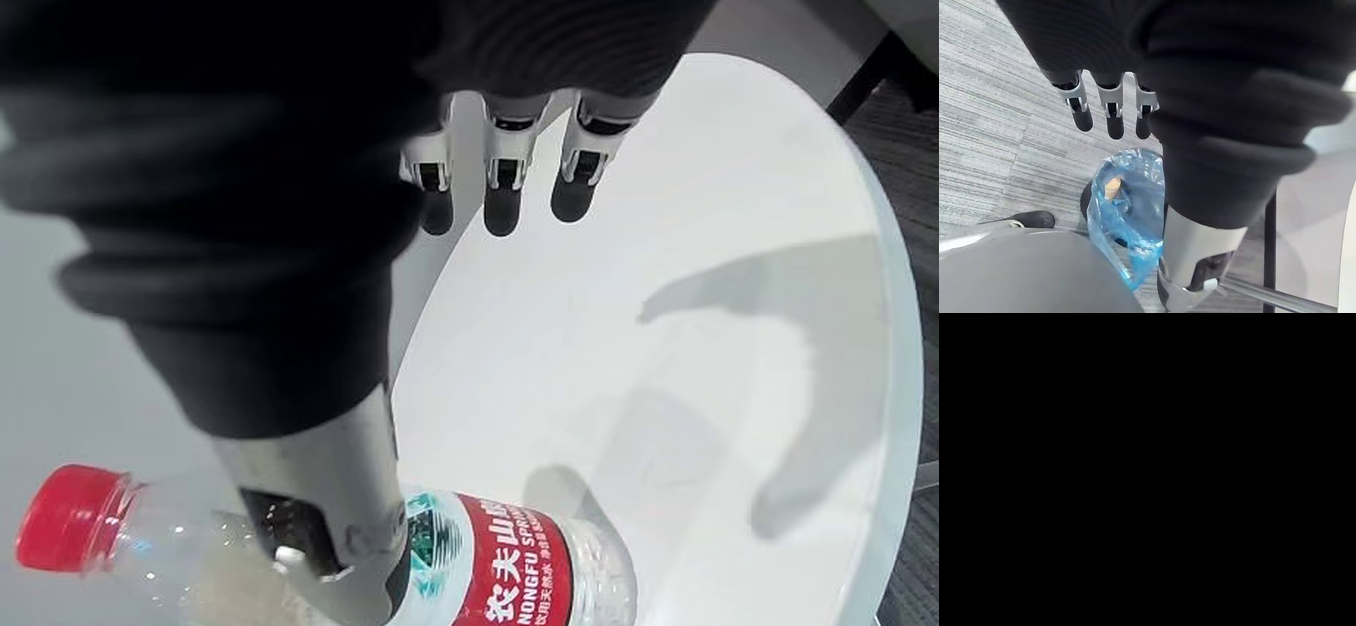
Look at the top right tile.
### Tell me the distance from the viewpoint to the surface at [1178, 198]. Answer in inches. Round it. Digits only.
3

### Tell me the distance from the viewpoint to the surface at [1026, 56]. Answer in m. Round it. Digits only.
0.57

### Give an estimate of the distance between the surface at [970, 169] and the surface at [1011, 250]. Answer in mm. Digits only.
459

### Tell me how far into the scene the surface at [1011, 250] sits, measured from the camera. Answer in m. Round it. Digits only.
0.16

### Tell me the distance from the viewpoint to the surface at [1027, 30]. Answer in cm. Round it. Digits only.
6

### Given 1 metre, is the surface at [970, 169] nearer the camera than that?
Yes.

